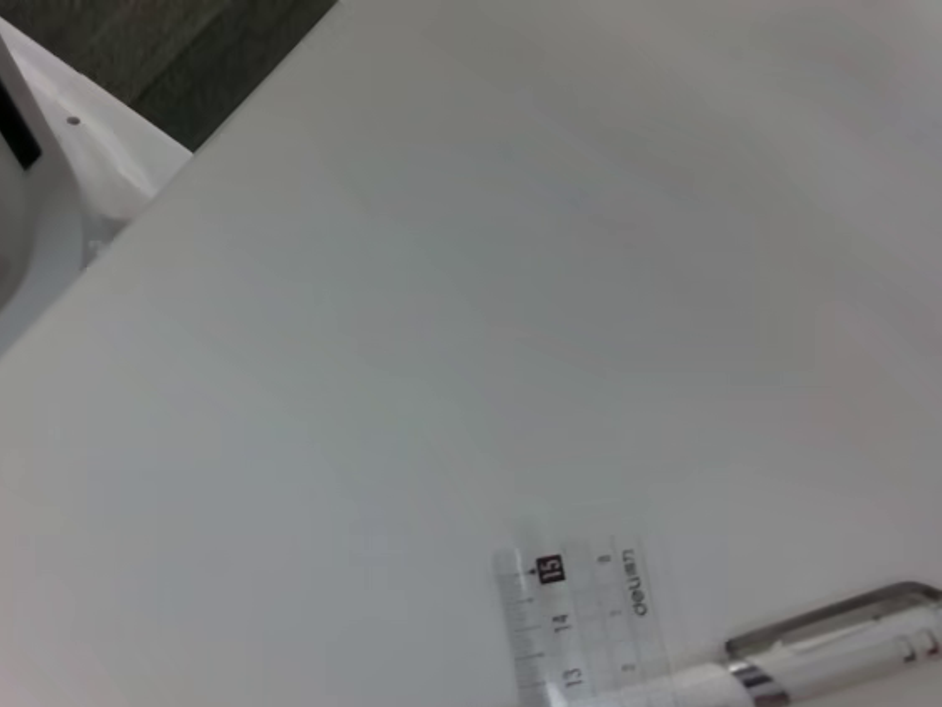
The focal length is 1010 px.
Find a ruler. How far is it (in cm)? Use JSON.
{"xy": [598, 701], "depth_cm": 19.4}
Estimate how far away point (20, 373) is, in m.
0.21
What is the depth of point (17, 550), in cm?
20.0
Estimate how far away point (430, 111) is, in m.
0.23
